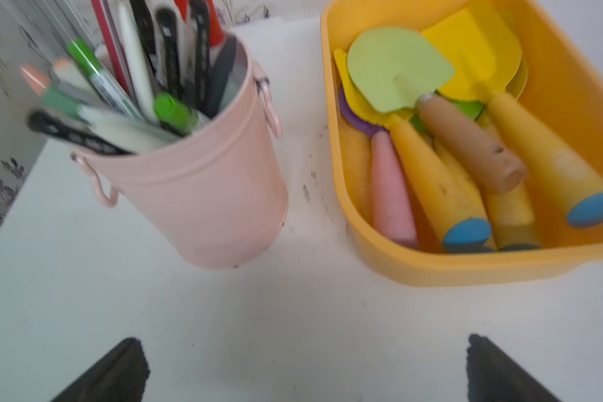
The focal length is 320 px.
measured fingertip distance to the pink handle located at [108, 201] ... 14.2 centimeters
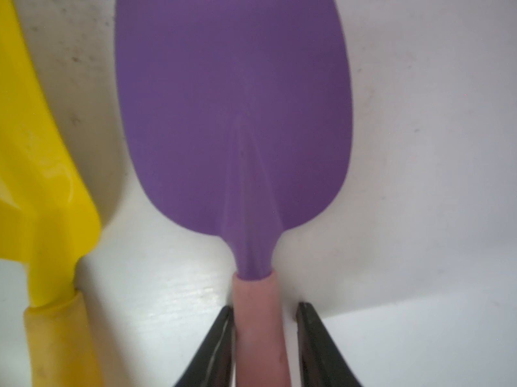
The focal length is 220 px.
measured fingertip distance to the purple plastic toy shovel located at [234, 71] ... 9.2 centimeters
